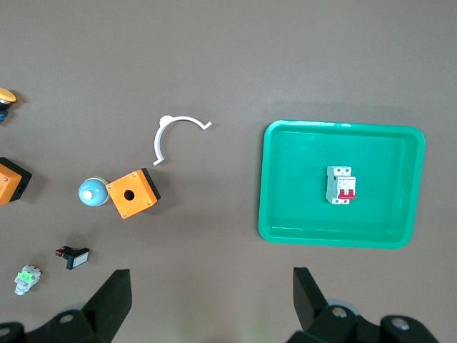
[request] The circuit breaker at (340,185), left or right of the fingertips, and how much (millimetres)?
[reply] 229 millimetres right
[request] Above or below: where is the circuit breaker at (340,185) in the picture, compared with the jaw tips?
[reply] above
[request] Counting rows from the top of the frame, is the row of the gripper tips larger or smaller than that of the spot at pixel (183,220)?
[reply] larger
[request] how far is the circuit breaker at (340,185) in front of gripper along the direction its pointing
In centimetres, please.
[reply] roughly 37.3 centimetres
